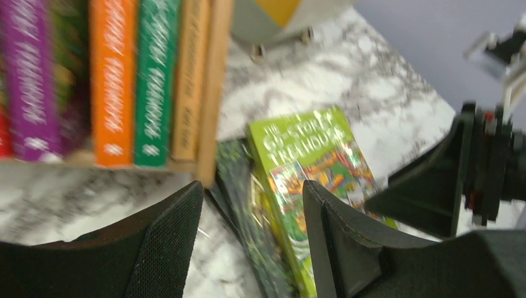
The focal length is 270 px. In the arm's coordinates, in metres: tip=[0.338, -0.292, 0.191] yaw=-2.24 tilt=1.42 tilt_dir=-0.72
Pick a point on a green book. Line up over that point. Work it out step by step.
Green book: pixel (157, 40)
Going straight down, the gripper lands at: (208, 247)
Gap right in the picture ≈ -0.066 m
Gap up in the picture ≈ 0.088 m
Picture right, in the arm's axes = (cos(yaw), sin(yaw)) = (cos(-2.24), sin(-2.24)) = (-0.620, -0.784)
Picture up, in the arm's axes = (-sin(yaw), cos(yaw)) = (0.784, -0.620)
Move = gap right * picture right + gap up * picture up = -0.066 * (-0.620, -0.784) + 0.088 * (0.784, -0.620) = (0.110, -0.003) m
Target = tip + move = (0.338, -0.292) + (0.110, -0.003) = (0.448, -0.295) m
Distance to move = sqrt(0.110^2 + (-0.003)^2) = 0.110 m
Lined up before moving (within 0.02 m)? 0.110 >= 0.02, so no
